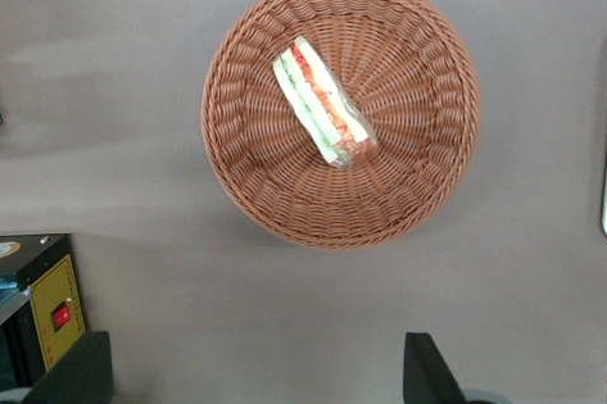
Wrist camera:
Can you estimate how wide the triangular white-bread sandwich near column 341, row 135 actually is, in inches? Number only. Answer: 1.9
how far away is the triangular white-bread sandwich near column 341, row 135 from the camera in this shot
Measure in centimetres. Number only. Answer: 46.1
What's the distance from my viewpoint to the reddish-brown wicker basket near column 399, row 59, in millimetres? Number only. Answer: 549
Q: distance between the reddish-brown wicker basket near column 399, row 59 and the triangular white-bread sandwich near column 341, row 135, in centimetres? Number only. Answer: 14.6
